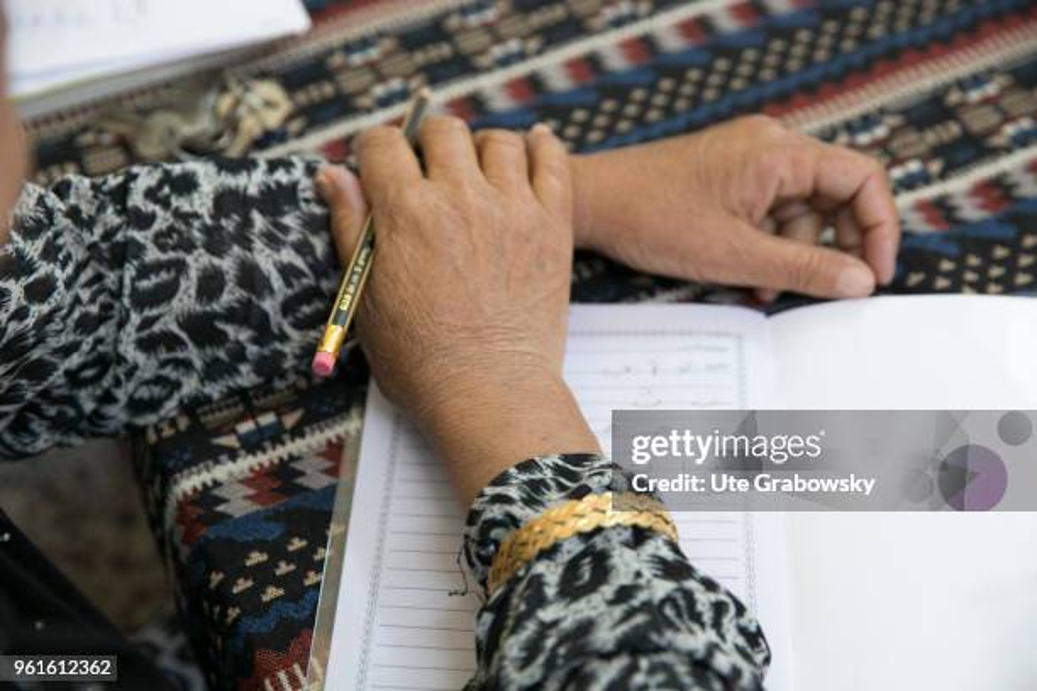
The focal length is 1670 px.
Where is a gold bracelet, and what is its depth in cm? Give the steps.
Location: (573, 525)
Endpoints: (493, 558), (658, 502)
Size in the image = √((658 - 493)² + (558 - 502)²) = 174 px
Physical size ≈ 6.6 cm
Depth = focal length × physical size / size in the image = 1670 × 6.6 / 174 = 63.3 cm
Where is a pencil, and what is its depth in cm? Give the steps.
Location: (360, 261)
Endpoints: (319, 373), (424, 88)
Size in the image = √((424 - 319)² + (373 - 88)²) = 304 px
Physical size ≈ 13.2 cm
Depth = focal length × physical size / size in the image = 1670 × 13.2 / 304 = 72.5 cm
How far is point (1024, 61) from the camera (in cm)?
86.4
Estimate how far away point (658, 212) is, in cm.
77.8
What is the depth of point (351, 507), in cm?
71.8
